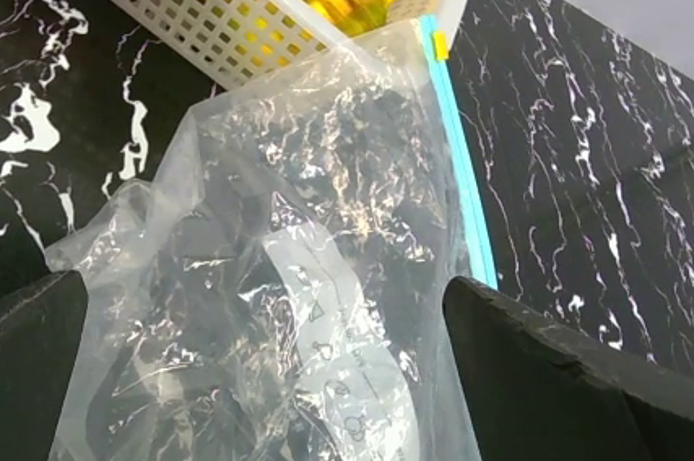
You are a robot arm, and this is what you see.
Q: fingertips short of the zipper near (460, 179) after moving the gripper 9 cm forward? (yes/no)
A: yes
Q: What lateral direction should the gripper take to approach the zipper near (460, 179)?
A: right
